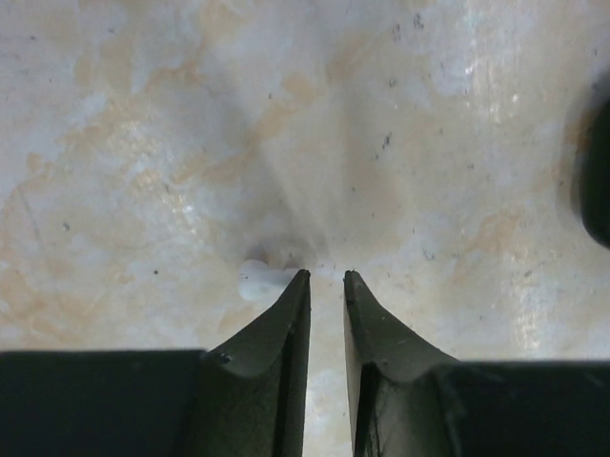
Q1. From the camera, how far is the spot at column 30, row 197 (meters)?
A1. around 0.152 meters

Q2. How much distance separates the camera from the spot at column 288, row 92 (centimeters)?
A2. around 13.5 centimeters

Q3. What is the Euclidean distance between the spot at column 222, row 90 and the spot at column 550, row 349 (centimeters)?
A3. around 19.3 centimeters

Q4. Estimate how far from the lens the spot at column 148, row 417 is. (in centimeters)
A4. around 3.1 centimeters

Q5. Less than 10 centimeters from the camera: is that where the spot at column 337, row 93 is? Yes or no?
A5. no

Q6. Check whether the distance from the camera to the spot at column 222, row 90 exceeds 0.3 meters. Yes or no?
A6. no

